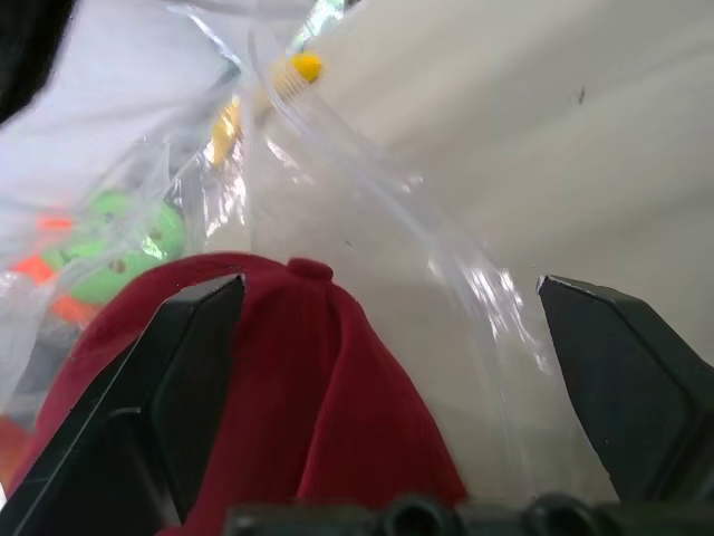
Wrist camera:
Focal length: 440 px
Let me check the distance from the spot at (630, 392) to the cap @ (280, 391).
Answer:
3 in
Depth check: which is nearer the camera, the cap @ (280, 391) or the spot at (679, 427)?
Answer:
The spot at (679, 427)
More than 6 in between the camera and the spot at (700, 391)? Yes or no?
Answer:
No
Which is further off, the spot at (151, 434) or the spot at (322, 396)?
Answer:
The spot at (322, 396)
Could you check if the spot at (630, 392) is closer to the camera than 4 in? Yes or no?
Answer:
Yes
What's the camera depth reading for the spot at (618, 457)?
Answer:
3 in
